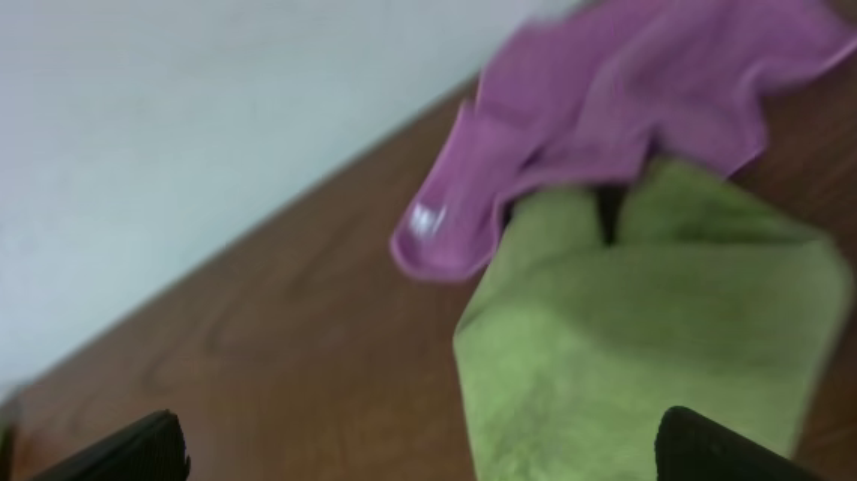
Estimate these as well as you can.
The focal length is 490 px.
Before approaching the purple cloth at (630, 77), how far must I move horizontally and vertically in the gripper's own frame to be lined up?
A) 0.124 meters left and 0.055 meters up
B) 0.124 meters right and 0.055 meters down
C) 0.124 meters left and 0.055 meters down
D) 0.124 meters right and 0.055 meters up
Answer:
D)
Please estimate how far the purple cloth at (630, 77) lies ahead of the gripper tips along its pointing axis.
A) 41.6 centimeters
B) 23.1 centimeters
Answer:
B)
